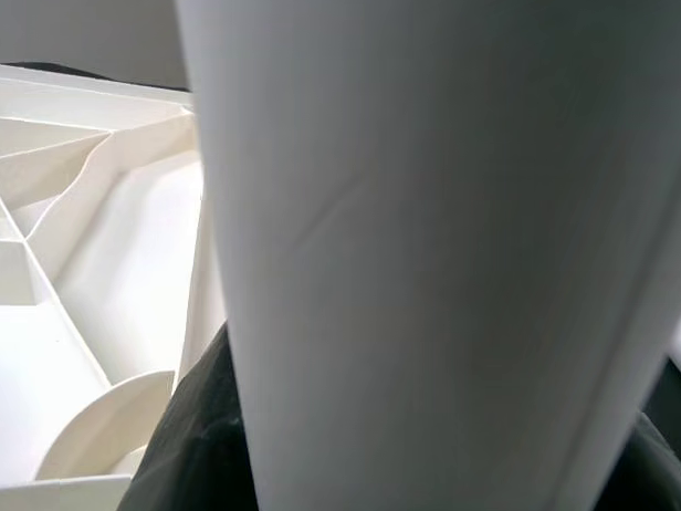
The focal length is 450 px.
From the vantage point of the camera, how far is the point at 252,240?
63 millimetres

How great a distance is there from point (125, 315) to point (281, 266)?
0.195 m

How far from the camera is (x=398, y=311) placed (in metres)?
0.057

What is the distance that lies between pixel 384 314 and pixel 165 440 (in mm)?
38

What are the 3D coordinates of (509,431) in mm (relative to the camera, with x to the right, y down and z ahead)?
(24, 25, 63)

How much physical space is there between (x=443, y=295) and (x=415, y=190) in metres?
0.014

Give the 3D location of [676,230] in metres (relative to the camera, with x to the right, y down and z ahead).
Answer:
(0.046, -0.003, 0.060)

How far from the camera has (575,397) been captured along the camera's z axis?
0.063m

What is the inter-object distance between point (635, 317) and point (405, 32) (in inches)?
2.09

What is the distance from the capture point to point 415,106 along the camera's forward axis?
0.048 meters

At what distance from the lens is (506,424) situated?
0.062 m

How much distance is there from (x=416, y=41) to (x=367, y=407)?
47 millimetres

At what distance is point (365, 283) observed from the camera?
0.056m

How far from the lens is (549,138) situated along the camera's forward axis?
48mm

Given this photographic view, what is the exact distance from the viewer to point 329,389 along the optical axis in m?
0.063

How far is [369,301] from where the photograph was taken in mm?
57

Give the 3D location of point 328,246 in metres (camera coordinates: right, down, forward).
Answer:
(-0.001, -0.001, 0.056)
